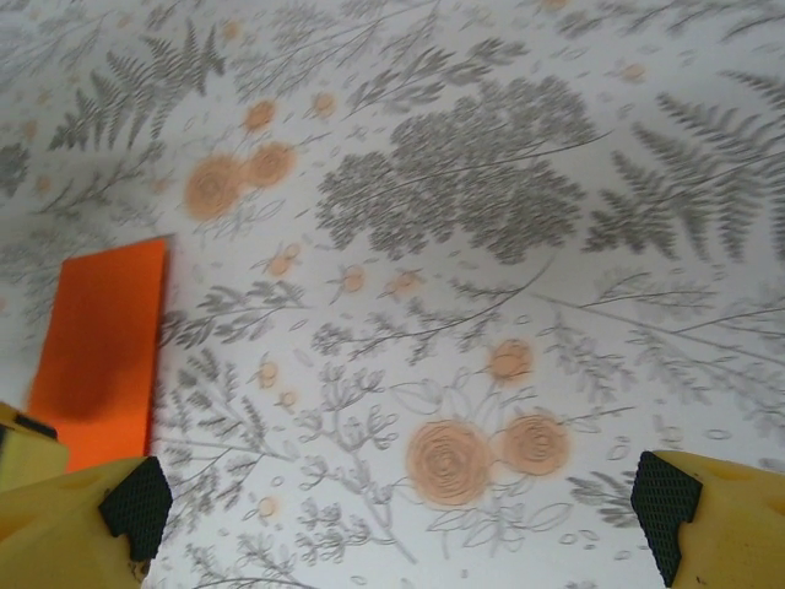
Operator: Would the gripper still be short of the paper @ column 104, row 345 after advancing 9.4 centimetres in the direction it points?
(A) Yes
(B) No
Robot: A
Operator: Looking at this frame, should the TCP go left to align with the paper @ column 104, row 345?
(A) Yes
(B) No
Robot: A
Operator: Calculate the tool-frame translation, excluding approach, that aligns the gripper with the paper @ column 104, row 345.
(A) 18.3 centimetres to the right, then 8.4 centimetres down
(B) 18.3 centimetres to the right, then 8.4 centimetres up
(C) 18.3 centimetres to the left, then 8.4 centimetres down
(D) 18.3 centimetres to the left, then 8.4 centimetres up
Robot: C
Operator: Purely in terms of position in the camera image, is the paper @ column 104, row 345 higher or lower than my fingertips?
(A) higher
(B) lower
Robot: A
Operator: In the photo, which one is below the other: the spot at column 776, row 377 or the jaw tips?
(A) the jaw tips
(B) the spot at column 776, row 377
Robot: A
